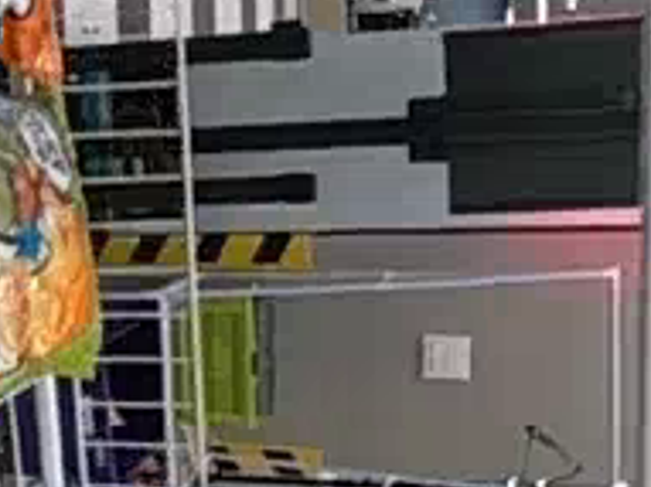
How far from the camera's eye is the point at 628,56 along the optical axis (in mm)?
1293

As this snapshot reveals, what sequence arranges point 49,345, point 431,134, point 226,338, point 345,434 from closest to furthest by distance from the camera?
point 49,345
point 431,134
point 226,338
point 345,434

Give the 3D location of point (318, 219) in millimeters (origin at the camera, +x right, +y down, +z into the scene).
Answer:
(-24, -70, 2159)

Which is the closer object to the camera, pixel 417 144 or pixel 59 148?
pixel 59 148

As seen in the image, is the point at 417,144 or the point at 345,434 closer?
the point at 417,144

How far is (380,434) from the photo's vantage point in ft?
7.004

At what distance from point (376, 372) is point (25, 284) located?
6.129ft

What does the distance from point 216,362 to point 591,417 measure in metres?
1.020

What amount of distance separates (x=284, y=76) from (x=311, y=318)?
0.694 metres

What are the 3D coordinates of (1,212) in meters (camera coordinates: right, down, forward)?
(-0.130, -0.012, 0.290)

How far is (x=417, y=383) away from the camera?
2.108m

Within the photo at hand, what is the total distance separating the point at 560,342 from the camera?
203.5 centimetres

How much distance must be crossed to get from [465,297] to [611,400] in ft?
1.540

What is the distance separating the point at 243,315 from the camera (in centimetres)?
186.9

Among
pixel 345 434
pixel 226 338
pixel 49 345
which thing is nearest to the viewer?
pixel 49 345

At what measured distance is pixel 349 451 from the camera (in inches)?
84.86

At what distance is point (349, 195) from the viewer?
7.041 feet

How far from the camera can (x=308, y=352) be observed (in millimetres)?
2154

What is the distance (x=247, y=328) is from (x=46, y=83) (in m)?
1.524

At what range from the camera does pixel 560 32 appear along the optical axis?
1.326 metres

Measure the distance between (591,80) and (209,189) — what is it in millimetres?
809

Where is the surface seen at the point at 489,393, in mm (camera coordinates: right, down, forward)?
(450, 416, 2076)

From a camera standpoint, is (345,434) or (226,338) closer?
(226,338)
